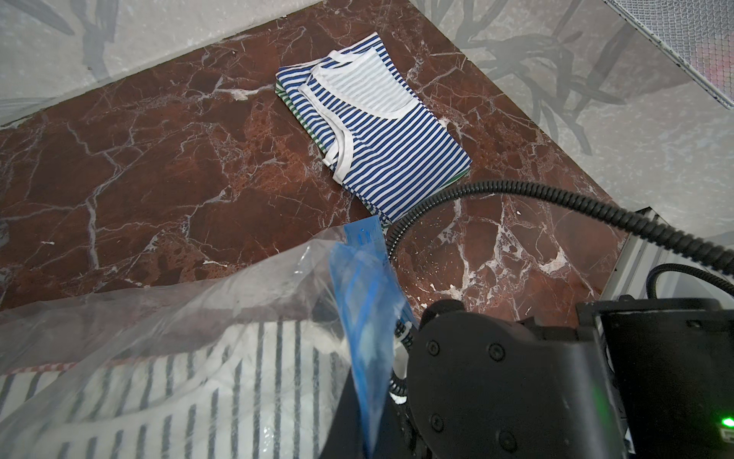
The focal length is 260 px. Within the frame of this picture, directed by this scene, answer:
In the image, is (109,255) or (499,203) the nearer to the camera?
(109,255)

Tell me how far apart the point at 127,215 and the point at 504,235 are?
20.51 inches

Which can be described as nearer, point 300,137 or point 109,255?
point 109,255

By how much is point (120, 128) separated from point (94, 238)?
0.463 ft

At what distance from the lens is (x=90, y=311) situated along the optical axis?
265 millimetres

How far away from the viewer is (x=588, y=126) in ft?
1.687

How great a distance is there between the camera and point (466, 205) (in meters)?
0.420

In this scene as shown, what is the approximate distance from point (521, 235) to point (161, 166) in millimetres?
536

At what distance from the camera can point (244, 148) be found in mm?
365

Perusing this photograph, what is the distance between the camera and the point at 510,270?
39.9cm

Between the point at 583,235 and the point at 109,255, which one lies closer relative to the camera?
the point at 109,255

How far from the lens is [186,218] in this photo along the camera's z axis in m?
0.318

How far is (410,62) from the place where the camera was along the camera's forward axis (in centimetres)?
50.2

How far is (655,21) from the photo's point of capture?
380 millimetres

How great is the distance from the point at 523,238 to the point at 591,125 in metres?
0.293

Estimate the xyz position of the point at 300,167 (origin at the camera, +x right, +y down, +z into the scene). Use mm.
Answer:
(-95, -83, 375)

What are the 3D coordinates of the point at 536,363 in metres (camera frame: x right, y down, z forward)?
(0.060, 0.044, 0.090)

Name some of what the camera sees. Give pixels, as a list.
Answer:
- bag (198,302)
